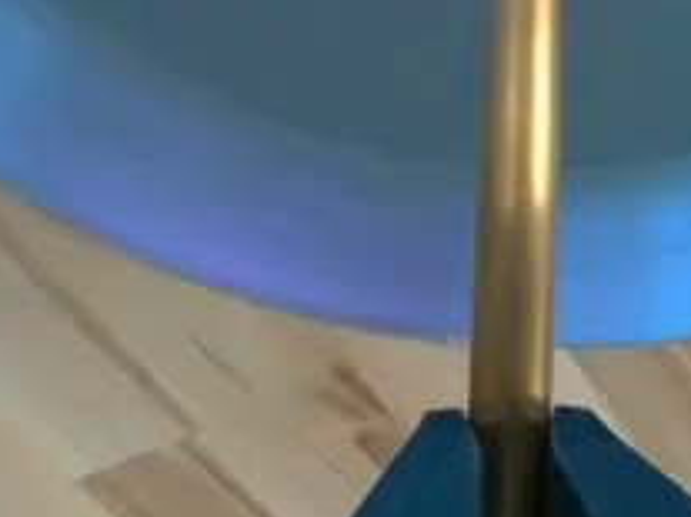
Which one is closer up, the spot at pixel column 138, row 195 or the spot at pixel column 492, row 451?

The spot at pixel column 492, row 451

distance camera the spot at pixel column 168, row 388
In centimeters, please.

About 25 centimetres

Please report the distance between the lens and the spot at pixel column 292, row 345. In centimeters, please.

About 24 centimetres

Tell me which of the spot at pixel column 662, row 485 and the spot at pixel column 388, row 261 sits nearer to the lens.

The spot at pixel column 662, row 485

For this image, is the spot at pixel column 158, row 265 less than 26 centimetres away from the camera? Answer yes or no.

Yes

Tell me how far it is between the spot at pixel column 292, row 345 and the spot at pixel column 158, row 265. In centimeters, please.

About 4 centimetres

